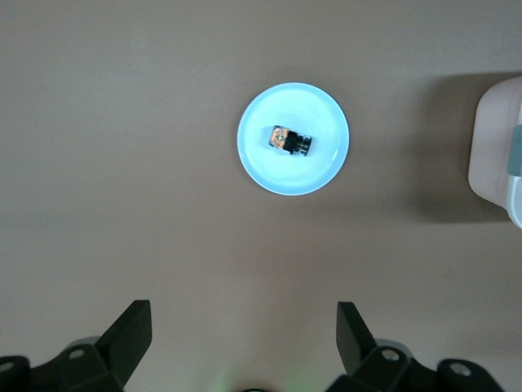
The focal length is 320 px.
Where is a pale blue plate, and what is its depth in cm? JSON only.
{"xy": [298, 106], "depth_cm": 52.5}
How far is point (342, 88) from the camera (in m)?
0.52
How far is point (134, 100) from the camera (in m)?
0.53
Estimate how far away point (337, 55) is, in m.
0.51
